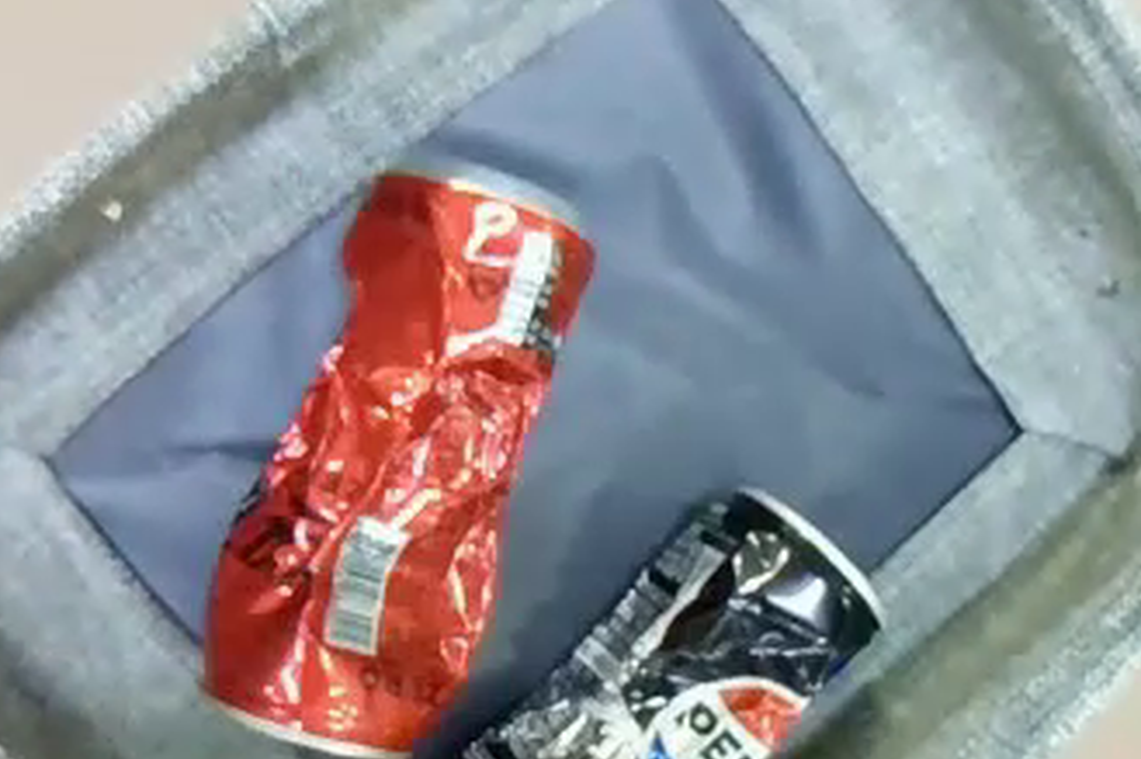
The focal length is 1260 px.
> longest dimension the crushed red can at (352, 594)
(in millimetres) Tell me briefly.
The length of the crushed red can at (352, 594) is about 125 mm.
